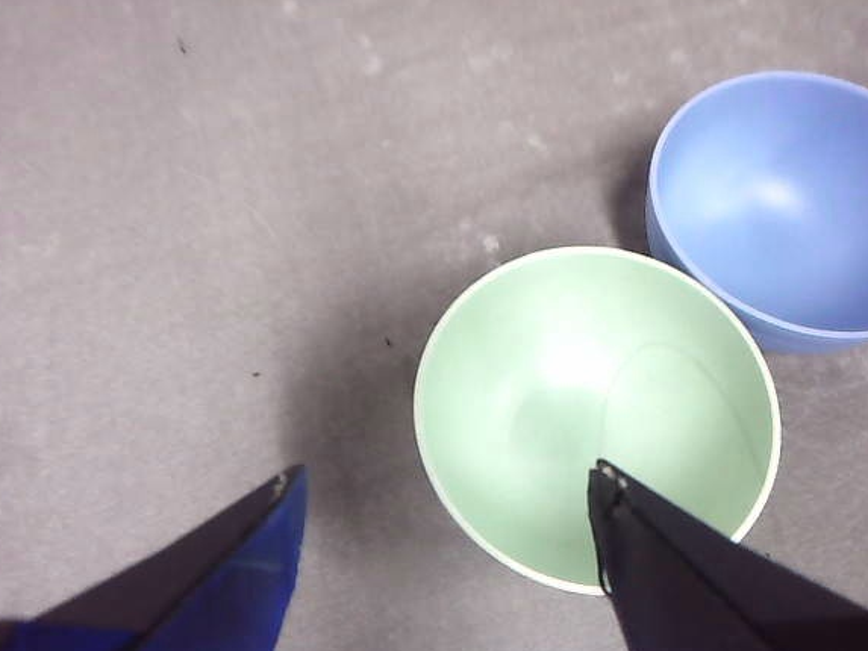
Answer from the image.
Query: To get the tool pointing straight at the blue bowl seen at <794, 211>, which way do I go and by how much? Tell me briefly.
Result: It needs 19.4 cm right and 0.6 cm up.
Query: Determine whether the green bowl seen at <597, 412> is within 10 cm of the end-effector fingertips. Return a boolean.
Result: False
Query: how far till the fingertips are even with the blue bowl seen at <794, 211>
Tell me briefly.
Result: 28.9 cm.
